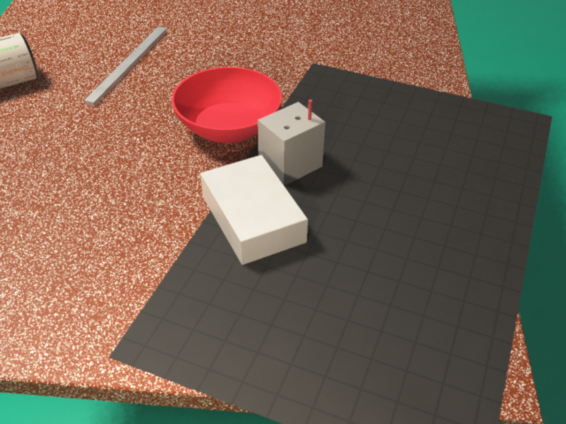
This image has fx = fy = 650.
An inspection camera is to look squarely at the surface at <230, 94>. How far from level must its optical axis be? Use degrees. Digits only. 43
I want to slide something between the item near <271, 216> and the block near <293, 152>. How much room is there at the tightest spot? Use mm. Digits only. 14
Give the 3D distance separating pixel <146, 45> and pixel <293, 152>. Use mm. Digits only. 428
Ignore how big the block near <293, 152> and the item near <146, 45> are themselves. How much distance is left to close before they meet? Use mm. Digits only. 293
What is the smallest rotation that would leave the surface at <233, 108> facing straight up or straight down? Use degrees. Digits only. 0
